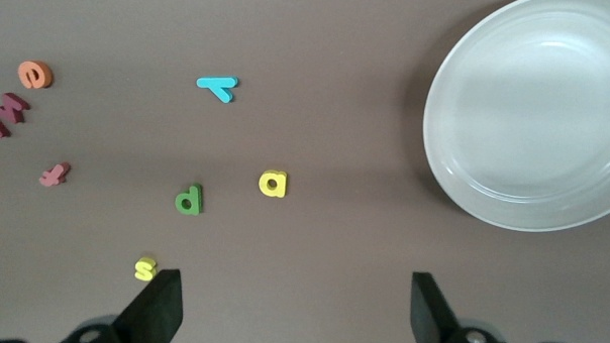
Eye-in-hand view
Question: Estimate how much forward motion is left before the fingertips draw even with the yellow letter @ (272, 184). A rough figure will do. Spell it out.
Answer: twenty-one centimetres

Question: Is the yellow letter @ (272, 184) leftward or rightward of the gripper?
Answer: left

